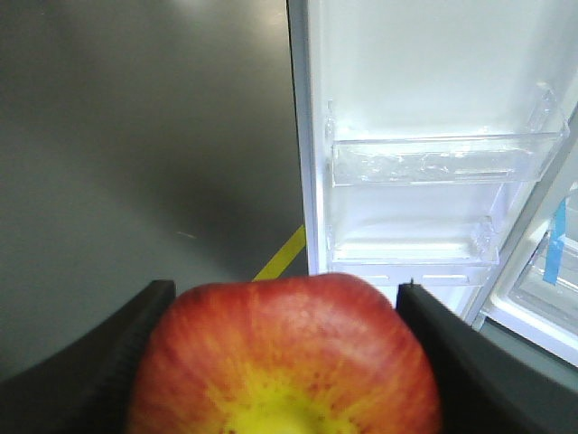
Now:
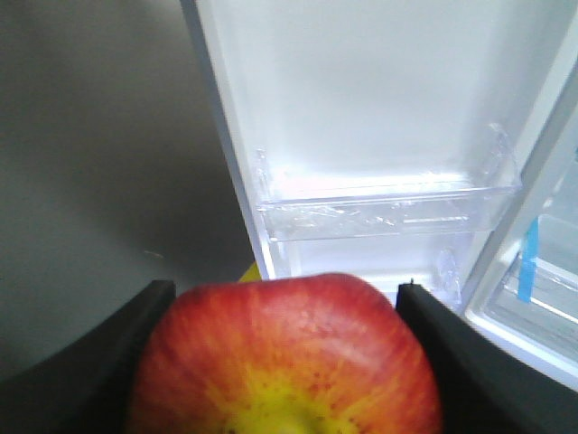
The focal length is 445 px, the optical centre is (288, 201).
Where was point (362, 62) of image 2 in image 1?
[432, 17]
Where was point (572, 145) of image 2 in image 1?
out of view
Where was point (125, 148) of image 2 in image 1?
[159, 139]
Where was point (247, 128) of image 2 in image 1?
[324, 75]
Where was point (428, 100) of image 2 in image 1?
[485, 58]
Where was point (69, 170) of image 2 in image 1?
[106, 157]
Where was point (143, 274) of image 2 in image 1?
[176, 253]
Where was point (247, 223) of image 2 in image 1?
[304, 178]
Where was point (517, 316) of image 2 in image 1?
[541, 300]
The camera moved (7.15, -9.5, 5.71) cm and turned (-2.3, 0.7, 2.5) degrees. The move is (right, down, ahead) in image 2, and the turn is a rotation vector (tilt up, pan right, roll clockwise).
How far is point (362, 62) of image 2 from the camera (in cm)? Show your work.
Match in image 1: (432, 17)
Lens distortion: small
Without the rotation = (432, 17) rotated by (2.3, -0.7, -2.5) degrees = (420, -10)
Parallax in y = -10 - 62 = -72 px
Pixels from centre = -10 - 201 = -211 px
Depth = (focal length × move down - pixels from centre × move ahead) / parallax = (445 × (-9.5) - (-211) × 5.71) / (-72) = (-4227.5 - (-1204.81)) / (-72) = -3022.69 / (-72) = 42.0 cm
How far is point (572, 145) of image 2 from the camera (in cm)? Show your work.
Match in image 1: out of view, so can't triangulate
Depth by eye ≈ 53.4 cm
